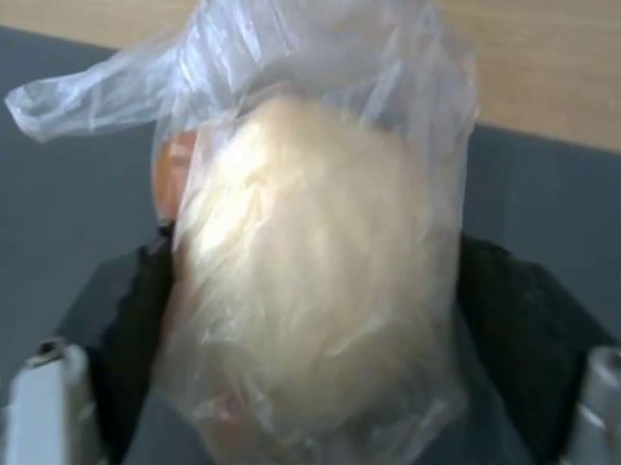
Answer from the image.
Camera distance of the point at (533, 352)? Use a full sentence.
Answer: In camera coordinates, the point at (533, 352) has a depth of 0.094 meters.
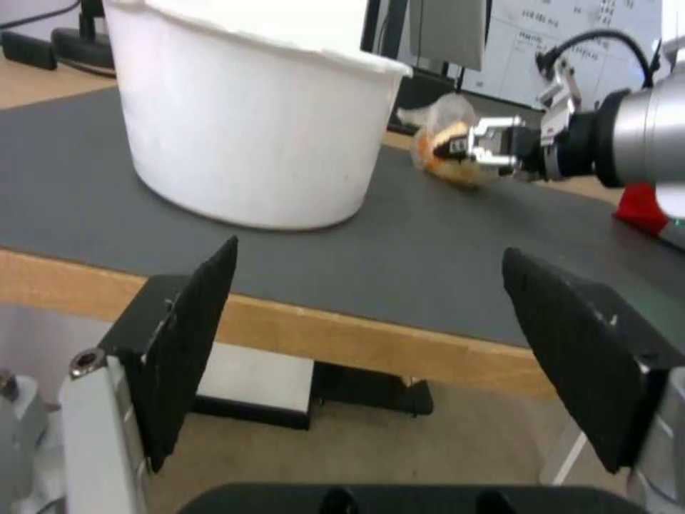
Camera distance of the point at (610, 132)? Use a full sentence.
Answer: In camera coordinates, the point at (610, 132) has a depth of 0.318 meters.
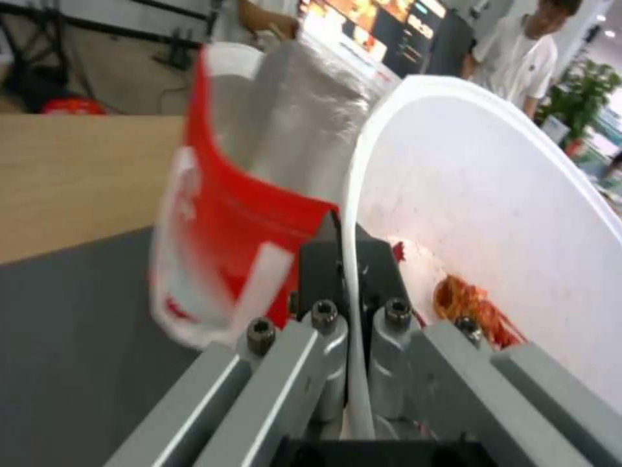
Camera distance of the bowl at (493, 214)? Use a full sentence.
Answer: In camera coordinates, the bowl at (493, 214) has a depth of 0.214 meters.
